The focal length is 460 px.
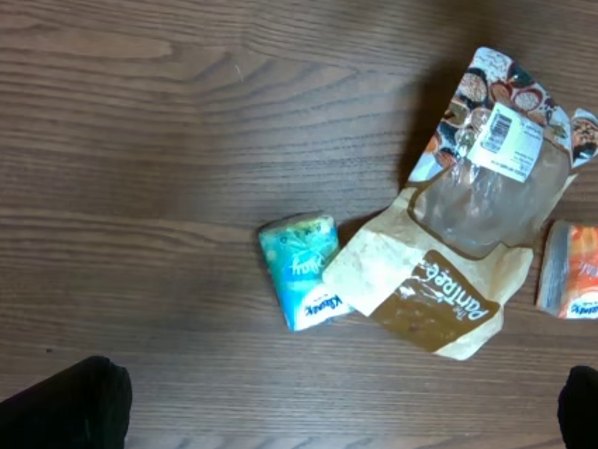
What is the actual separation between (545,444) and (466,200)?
241 millimetres

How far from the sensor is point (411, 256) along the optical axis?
29.9cm

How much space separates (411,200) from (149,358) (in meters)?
0.22

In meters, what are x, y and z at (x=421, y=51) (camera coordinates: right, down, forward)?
(0.092, -0.129, 0.334)

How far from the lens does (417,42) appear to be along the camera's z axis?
33.3 centimetres

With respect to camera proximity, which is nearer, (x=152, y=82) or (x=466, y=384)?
(x=152, y=82)

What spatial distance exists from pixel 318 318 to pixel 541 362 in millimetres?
203

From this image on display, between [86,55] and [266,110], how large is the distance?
123 mm

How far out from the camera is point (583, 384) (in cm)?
8.4

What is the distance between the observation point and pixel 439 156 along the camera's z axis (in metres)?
0.30

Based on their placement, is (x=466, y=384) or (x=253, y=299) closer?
(x=253, y=299)

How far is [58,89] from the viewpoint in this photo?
0.32 m

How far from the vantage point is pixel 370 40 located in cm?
33.0

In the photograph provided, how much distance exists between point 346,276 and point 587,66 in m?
0.26

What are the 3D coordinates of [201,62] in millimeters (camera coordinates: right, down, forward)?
(-66, -112, 323)

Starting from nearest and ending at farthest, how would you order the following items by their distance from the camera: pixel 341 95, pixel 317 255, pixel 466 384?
pixel 317 255, pixel 341 95, pixel 466 384

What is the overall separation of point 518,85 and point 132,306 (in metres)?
0.30

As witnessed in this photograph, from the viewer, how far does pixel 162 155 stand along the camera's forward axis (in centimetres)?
32.7

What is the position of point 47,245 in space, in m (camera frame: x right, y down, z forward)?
(-0.171, 0.014, 0.328)

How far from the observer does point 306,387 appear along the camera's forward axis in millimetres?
353

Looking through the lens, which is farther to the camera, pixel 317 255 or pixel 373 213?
pixel 373 213

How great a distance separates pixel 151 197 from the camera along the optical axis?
1.081 feet

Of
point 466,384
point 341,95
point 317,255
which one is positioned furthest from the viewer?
point 466,384
